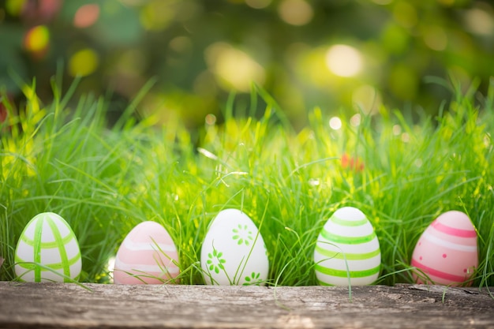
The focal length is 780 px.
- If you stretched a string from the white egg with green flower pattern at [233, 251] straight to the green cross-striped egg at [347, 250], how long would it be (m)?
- 0.079 metres or so.
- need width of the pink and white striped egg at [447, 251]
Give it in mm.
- About 46 millimetres.
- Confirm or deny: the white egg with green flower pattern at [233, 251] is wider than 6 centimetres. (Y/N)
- N.
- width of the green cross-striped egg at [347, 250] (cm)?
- The green cross-striped egg at [347, 250]: about 4.5 centimetres.
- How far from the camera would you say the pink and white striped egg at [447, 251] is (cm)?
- I'd say 55.3 centimetres.
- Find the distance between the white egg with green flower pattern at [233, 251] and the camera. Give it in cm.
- It's roughly 54.1 centimetres from the lens.
